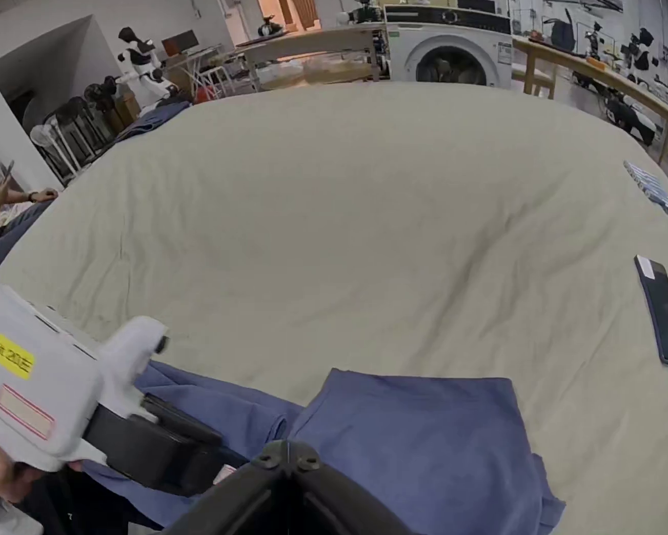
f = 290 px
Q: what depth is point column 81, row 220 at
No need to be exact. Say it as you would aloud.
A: fifty-three centimetres
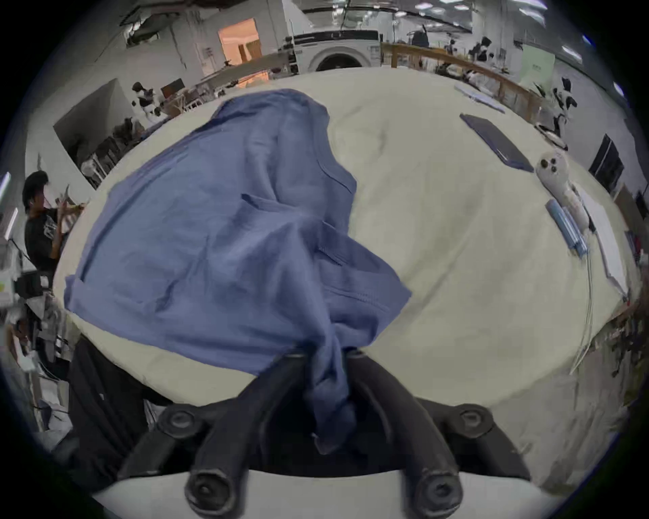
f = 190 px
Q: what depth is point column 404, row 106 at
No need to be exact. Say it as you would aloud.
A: twenty-eight centimetres
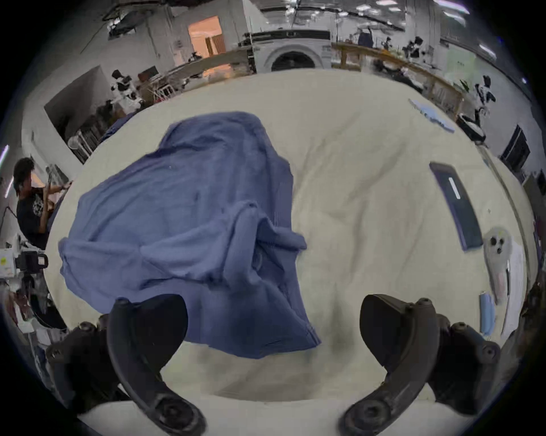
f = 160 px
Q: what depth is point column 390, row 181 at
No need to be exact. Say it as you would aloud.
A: nineteen centimetres
